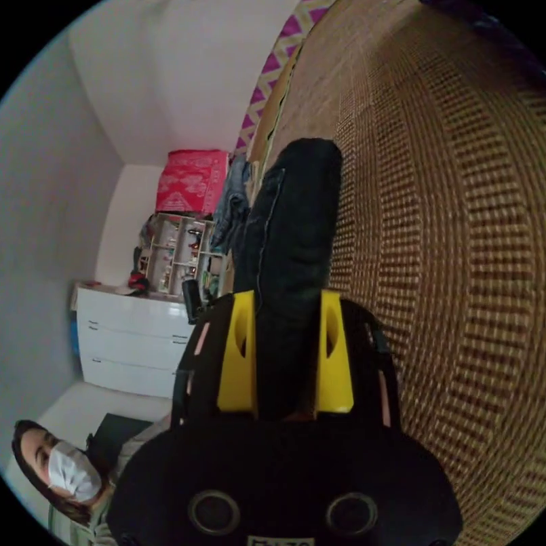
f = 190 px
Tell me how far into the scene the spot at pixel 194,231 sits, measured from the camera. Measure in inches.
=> 117.3 in
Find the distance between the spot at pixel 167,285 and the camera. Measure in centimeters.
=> 289.3 cm
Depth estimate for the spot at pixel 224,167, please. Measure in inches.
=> 103.0 in
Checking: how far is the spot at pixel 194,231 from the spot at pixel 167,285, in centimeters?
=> 97.6 cm
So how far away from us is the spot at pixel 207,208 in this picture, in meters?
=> 2.680 m
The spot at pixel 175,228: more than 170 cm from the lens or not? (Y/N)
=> Y
